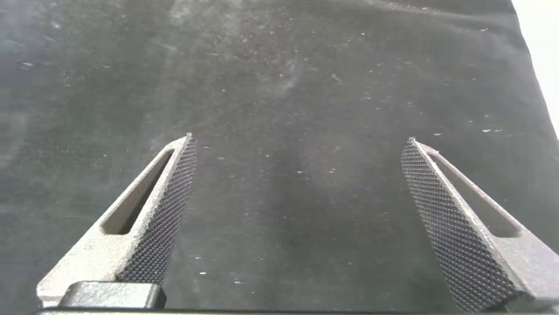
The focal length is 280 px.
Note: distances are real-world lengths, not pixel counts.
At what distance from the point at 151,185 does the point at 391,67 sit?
0.761 ft

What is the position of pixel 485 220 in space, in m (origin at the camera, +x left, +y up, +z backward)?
(-0.066, -0.019, -0.089)

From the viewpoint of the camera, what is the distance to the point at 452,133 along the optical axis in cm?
23.2

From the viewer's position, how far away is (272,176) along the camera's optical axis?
0.21 metres

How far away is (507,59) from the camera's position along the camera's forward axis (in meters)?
0.27

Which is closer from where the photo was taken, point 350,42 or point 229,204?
point 229,204

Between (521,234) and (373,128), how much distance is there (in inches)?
6.07

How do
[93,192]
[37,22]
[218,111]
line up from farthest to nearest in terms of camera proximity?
[37,22] > [218,111] > [93,192]

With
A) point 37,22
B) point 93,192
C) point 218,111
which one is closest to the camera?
point 93,192

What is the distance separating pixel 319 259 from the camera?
0.19m

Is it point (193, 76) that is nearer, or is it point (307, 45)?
point (193, 76)

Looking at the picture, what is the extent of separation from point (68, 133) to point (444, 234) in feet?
0.80

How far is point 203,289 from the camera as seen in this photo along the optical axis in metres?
0.17

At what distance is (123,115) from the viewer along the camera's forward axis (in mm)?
217

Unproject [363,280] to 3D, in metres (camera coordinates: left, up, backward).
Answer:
(-0.056, -0.077, -0.182)

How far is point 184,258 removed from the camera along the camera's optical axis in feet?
0.59

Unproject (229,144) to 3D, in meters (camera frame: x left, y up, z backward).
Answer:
(0.036, 0.012, -0.214)

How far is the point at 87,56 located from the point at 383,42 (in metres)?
0.26

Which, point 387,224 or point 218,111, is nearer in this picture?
point 387,224

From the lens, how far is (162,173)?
10.5 cm

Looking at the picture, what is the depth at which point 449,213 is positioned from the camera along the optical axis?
95mm

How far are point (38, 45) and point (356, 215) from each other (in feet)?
0.96

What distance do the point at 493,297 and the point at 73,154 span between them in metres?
0.24
